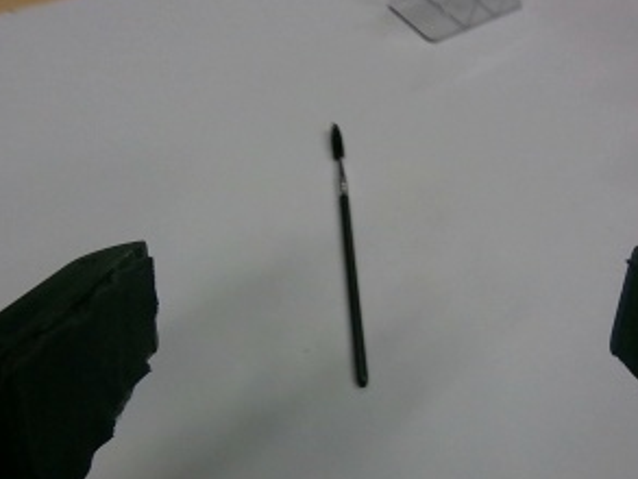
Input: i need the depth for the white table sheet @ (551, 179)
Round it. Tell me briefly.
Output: About 32 cm from the camera.
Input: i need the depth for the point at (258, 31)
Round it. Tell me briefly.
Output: About 36 cm from the camera.
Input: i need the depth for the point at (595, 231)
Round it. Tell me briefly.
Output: About 30 cm from the camera.
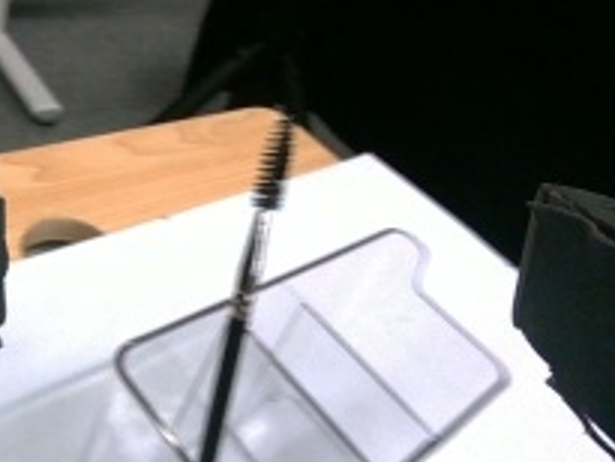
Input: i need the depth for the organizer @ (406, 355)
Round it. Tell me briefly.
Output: About 24 cm from the camera.
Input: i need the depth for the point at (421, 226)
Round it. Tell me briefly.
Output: About 45 cm from the camera.
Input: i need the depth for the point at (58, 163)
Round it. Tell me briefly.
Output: About 38 cm from the camera.
